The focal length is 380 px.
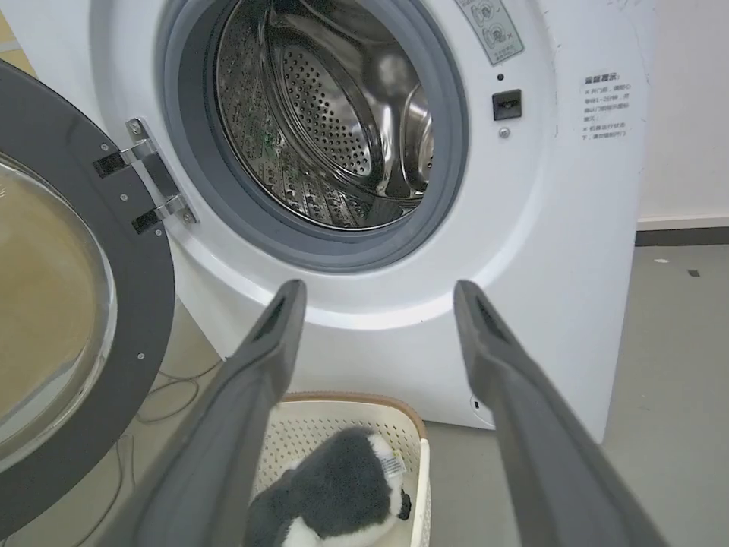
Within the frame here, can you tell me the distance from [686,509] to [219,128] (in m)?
0.75

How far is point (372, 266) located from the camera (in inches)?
17.98

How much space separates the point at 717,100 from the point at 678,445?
1.926 ft

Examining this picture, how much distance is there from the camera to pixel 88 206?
40.9 centimetres

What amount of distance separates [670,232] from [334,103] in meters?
0.76

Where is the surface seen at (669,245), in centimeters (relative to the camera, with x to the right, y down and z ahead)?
(67.4, -6.1, 79.4)

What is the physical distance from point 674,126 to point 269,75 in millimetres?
753

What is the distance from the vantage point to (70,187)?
1.290ft

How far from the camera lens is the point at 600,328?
14.91 inches

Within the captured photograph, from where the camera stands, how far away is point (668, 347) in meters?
0.61

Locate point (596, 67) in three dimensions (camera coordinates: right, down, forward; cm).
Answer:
(16.1, -14.3, 25.0)

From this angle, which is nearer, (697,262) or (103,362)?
(103,362)

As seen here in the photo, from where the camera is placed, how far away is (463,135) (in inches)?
12.90

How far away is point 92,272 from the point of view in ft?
1.39

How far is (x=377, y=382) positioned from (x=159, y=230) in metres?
0.37

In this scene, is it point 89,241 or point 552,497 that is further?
point 89,241

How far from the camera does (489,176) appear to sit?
1.124 ft

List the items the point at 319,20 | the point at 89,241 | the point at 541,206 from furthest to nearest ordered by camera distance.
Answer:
the point at 319,20
the point at 89,241
the point at 541,206

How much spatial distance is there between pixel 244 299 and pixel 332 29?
48.5 cm

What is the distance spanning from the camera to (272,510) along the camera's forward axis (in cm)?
46.7

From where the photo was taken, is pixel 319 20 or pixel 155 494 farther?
pixel 319 20

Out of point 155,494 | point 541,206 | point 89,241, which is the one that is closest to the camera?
point 155,494

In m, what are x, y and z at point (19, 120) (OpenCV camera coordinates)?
(-0.333, -0.148, 0.350)
